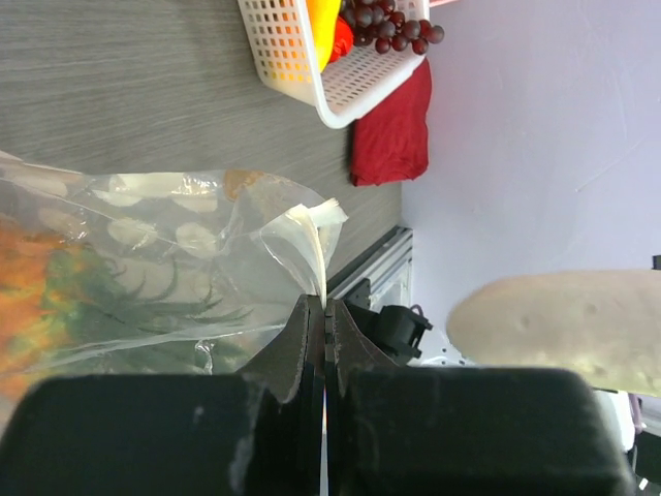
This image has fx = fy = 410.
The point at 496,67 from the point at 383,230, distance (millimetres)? approx 342 mm
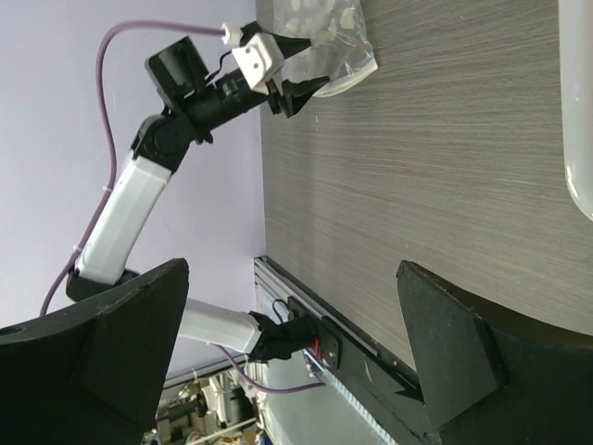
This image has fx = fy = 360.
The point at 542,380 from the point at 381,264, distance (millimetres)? approx 476 mm
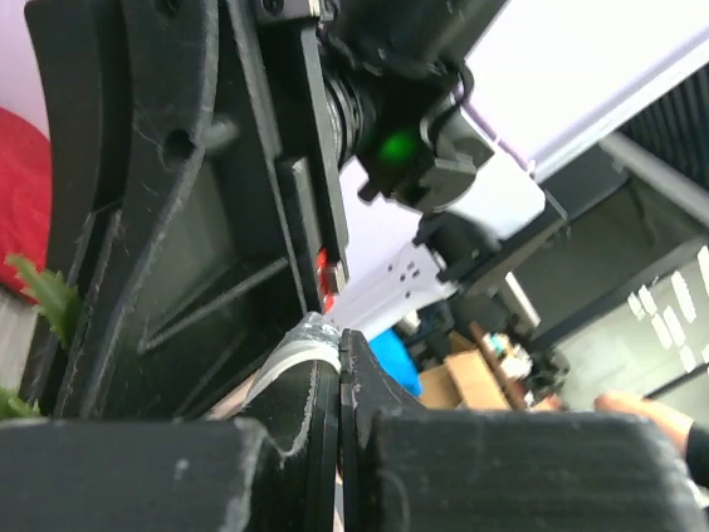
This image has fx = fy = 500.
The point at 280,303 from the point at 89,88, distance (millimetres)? approx 74 mm
